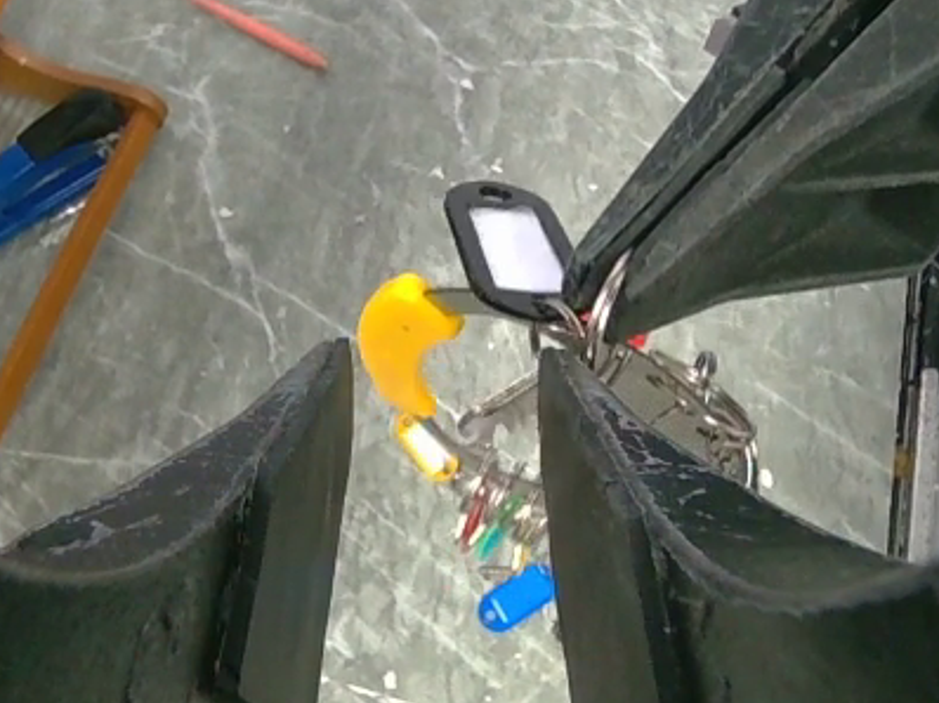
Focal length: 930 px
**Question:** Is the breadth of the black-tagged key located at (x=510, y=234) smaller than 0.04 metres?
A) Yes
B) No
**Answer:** A)

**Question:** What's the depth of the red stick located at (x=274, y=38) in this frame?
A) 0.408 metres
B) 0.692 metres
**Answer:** B)

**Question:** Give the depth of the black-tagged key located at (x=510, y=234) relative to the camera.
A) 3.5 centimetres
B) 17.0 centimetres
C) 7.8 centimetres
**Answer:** B)

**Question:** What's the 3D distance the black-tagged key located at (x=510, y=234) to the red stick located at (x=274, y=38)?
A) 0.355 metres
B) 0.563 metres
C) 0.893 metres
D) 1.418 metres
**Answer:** B)

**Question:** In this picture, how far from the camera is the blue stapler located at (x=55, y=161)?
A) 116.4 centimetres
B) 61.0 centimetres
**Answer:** B)

